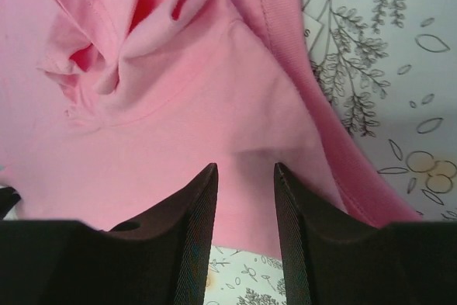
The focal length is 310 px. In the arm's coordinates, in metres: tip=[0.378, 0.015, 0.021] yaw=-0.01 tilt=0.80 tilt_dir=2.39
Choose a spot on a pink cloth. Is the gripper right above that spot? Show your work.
Pink cloth: at (173, 90)
Spot straight below the gripper: (258, 162)
Gap right in the image ~ -0.057 m
Gap up in the image ~ 0.029 m
Image right, in the arm's axes = (cos(yaw), sin(yaw)) = (cos(-0.01), sin(-0.01)) = (1.000, -0.010)
Image up, in the arm's axes = (-sin(yaw), cos(yaw)) = (0.010, 1.000)
Move = gap right * image right + gap up * image up = -0.057 * (1.000, -0.010) + 0.029 * (0.010, 1.000) = (-0.057, 0.030) m
New position = tip + move = (0.378, 0.015) + (-0.057, 0.030) = (0.321, 0.045) m
Length of the move = sqrt((-0.057)**2 + 0.030**2) = 0.064 m
Lined up (within 0.02 m)? 0.064 >= 0.02, so no
